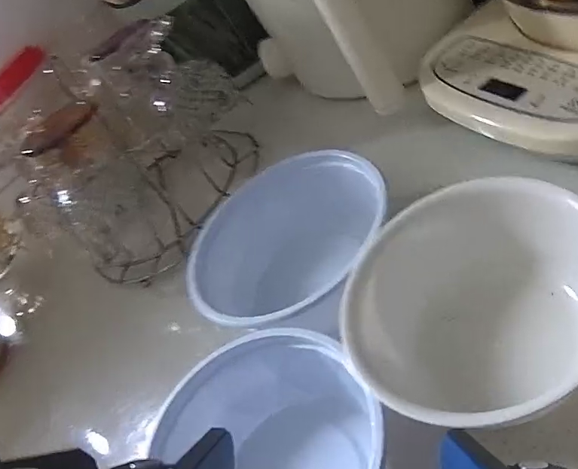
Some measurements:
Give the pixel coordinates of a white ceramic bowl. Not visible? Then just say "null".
column 485, row 300
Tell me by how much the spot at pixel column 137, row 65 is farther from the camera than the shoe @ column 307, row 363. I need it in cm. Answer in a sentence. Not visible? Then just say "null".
null
